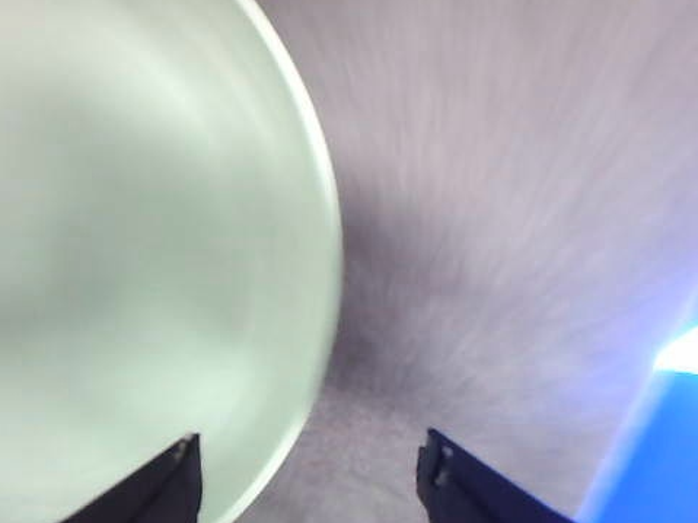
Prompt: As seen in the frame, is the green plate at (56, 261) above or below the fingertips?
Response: above

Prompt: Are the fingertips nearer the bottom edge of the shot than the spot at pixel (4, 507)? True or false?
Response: false

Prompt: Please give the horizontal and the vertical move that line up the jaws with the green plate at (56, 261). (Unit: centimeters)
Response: left: 7.6 centimetres and up: 1.9 centimetres

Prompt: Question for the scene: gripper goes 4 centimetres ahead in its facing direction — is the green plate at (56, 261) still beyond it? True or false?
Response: true

